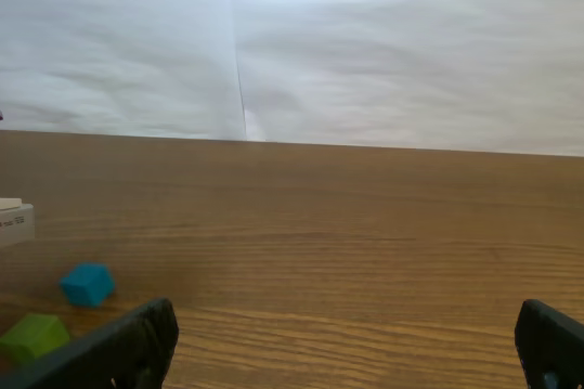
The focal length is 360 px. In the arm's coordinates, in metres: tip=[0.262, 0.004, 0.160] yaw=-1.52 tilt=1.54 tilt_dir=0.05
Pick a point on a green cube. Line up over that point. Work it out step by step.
Green cube: at (37, 335)
Where the gripper would land: below the image
Gap right in the image ~ -0.227 m
Gap up in the image ~ 0.099 m
Image right, in the arm's axes = (cos(yaw), sin(yaw)) = (cos(-1.52), sin(-1.52)) = (0.051, -0.999)
Image up, in the arm's axes = (-sin(yaw), cos(yaw)) = (0.999, 0.051)
Move = gap right * image right + gap up * image up = -0.227 * (0.051, -0.999) + 0.099 * (0.999, 0.051) = (0.087, 0.232) m
Target = tip + move = (0.262, 0.004) + (0.087, 0.232) = (0.349, 0.236) m
Distance to move = sqrt(0.087**2 + 0.232**2) = 0.248 m
Already lined up (within 0.02 m)? 0.248 >= 0.02, so no
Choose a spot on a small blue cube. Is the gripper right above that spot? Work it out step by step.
Small blue cube: at (88, 285)
Where the gripper would land: below the image
Gap right in the image ~ -0.227 m
Gap up in the image ~ 0.153 m
Image right, in the arm's axes = (cos(yaw), sin(yaw)) = (cos(-1.52), sin(-1.52)) = (0.051, -0.999)
Image up, in the arm's axes = (-sin(yaw), cos(yaw)) = (0.999, 0.051)
Move = gap right * image right + gap up * image up = -0.227 * (0.051, -0.999) + 0.153 * (0.999, 0.051) = (0.141, 0.235) m
Target = tip + move = (0.262, 0.004) + (0.141, 0.235) = (0.403, 0.239) m
Distance to move = sqrt(0.141**2 + 0.235**2) = 0.274 m
Lined up (within 0.02 m)? 0.274 >= 0.02, so no
